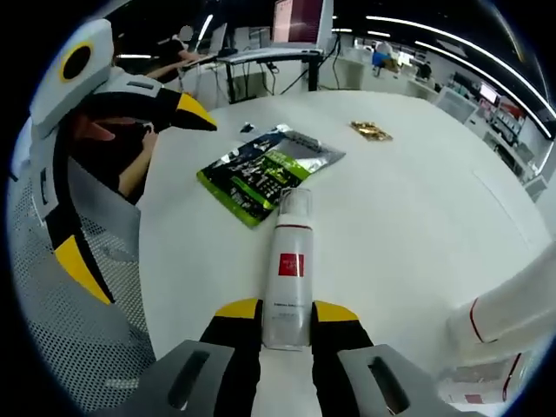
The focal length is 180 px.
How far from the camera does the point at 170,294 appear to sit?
12.2 cm

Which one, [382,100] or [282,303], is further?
[382,100]

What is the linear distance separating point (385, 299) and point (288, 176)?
0.155 metres

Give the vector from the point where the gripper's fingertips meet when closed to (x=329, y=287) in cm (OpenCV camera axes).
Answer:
(1.9, -0.2, 0.2)

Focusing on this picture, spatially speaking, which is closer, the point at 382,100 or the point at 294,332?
the point at 294,332

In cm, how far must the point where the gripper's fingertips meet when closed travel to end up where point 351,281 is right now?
3.8

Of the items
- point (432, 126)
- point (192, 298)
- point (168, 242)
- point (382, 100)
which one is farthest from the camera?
point (382, 100)

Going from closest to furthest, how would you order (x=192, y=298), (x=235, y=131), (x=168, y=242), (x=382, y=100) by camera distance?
(x=192, y=298)
(x=168, y=242)
(x=235, y=131)
(x=382, y=100)

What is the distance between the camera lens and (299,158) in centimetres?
22.0

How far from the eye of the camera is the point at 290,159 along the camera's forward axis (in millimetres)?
219

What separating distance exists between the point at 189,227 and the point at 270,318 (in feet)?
0.404

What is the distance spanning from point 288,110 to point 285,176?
0.218 meters

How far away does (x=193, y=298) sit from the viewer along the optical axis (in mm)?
122

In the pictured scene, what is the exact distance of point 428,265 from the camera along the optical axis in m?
0.134

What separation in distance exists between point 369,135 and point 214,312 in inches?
12.70

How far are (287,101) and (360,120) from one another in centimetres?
18.0

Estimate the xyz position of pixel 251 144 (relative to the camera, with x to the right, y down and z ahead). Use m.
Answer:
(-0.053, -0.103, 0.243)

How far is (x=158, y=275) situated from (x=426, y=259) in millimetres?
253

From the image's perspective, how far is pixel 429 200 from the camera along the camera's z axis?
184 mm

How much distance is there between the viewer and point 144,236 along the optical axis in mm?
156

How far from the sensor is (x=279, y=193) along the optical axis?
184mm

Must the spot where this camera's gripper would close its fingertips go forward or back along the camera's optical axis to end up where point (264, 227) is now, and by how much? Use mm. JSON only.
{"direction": "forward", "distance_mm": 35}

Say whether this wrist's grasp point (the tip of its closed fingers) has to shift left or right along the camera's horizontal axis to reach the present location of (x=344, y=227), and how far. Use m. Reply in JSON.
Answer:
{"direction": "right", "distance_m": 0.039}

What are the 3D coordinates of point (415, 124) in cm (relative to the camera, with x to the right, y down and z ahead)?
(32.2, -23.5, 34.1)

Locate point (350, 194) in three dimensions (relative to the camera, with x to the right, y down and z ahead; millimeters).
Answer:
(66, -24, 187)

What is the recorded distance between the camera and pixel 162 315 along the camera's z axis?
0.110m

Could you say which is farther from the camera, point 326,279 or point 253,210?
point 253,210
